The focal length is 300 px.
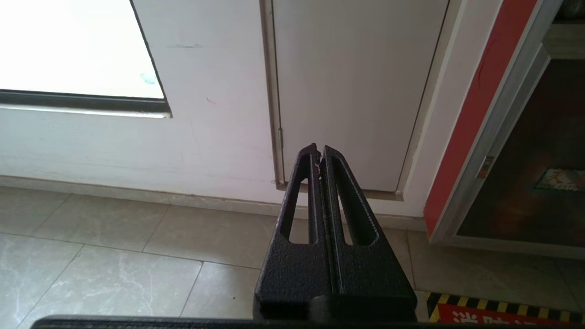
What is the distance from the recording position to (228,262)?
4.141 feet

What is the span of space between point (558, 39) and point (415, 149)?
21.13 inches

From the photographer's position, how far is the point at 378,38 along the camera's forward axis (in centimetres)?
90.3

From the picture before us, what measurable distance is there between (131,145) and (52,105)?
1.181ft

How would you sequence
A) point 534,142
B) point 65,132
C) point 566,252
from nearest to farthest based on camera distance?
point 534,142 < point 566,252 < point 65,132

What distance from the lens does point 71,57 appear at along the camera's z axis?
115.5cm

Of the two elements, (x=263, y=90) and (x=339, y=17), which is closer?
(x=339, y=17)

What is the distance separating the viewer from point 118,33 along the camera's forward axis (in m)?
1.058

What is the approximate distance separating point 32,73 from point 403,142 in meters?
1.539

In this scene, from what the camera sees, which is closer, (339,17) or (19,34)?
(339,17)

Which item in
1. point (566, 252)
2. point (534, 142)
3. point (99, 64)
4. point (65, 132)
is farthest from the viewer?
point (65, 132)

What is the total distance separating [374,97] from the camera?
3.365 ft

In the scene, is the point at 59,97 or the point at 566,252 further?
the point at 59,97

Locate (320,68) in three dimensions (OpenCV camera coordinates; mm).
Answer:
(92, -333, 990)

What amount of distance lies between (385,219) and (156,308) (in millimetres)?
1004

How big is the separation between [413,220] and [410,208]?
0.067m

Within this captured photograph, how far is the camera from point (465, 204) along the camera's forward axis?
98.3 centimetres

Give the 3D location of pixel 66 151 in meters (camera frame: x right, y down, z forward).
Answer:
(-1.067, -0.081, 1.392)

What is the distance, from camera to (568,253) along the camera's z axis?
102.2 centimetres

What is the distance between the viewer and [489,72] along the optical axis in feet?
2.624

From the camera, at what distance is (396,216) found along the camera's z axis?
4.358 ft

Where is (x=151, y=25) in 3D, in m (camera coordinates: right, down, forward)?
(-0.454, -0.459, 0.953)

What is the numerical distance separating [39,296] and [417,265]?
1510mm
